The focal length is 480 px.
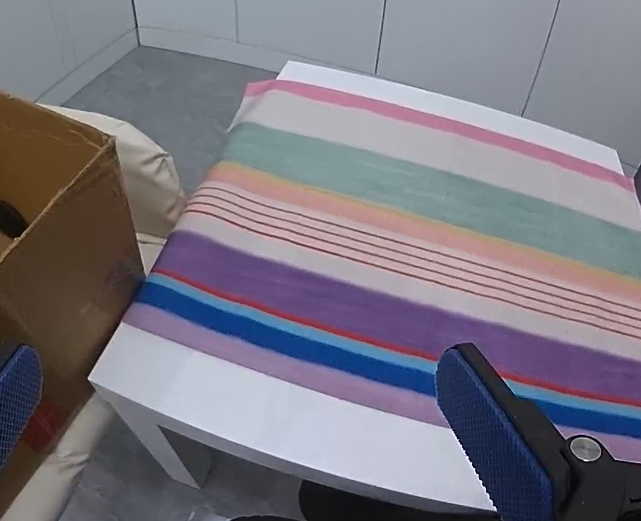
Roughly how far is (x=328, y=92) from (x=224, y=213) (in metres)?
0.269

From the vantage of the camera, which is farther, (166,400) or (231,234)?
(231,234)

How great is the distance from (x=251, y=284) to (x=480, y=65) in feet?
3.639

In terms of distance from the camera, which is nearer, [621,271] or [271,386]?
[271,386]

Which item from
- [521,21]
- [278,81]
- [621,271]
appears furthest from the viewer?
[521,21]

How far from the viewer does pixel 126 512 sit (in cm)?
66.6

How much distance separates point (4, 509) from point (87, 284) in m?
0.227

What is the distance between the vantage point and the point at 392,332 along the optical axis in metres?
0.414

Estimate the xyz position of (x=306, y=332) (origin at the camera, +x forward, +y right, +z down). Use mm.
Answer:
(405, -11, 62)

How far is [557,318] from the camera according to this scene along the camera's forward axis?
1.435 ft

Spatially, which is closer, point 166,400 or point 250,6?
point 166,400

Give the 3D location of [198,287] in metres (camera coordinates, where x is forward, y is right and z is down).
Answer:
(0.417, -0.109, 0.026)

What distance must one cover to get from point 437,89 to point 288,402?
3.965ft

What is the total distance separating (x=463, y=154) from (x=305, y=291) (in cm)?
29.2

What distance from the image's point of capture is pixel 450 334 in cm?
41.8

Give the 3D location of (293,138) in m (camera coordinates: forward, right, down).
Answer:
(0.560, -0.031, -0.147)

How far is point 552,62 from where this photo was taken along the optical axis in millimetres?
1124

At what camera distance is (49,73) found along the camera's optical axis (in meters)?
1.193

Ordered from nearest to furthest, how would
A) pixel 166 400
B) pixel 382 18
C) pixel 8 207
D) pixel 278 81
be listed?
pixel 166 400, pixel 8 207, pixel 278 81, pixel 382 18

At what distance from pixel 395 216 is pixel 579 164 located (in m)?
0.321

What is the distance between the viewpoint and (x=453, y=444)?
0.357 meters

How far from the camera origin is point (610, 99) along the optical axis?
112.9 centimetres

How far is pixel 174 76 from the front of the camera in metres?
1.424
